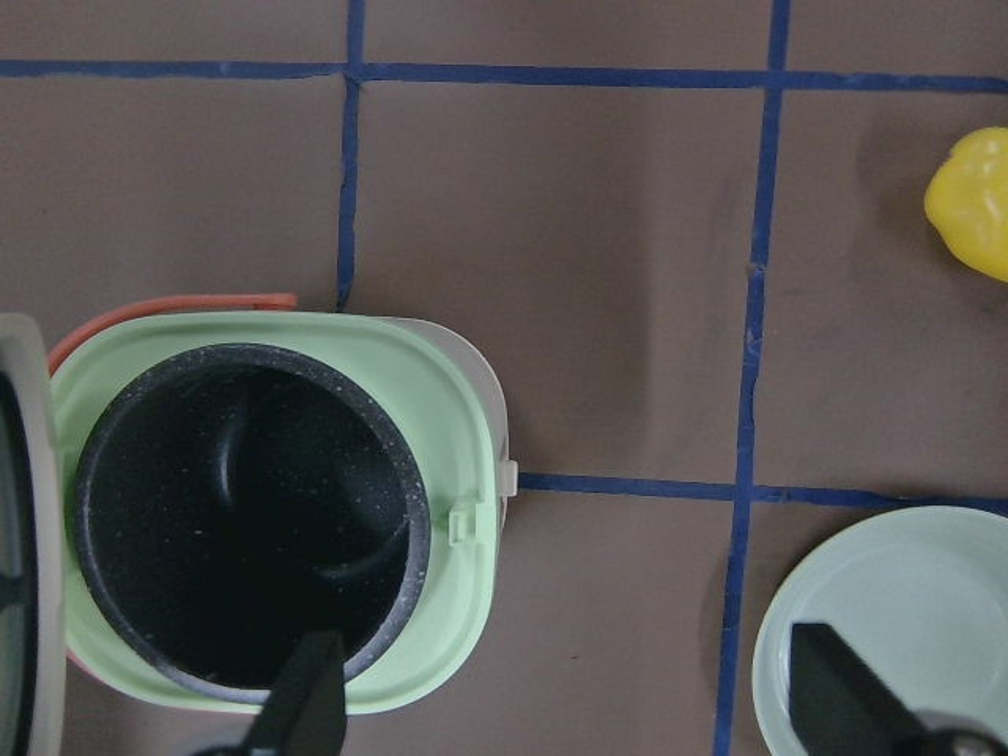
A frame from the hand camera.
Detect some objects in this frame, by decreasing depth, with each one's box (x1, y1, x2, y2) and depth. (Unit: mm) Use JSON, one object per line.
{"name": "white plate", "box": [753, 507, 1008, 756], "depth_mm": 429}
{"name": "yellow bell pepper", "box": [925, 128, 1008, 282], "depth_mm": 379}

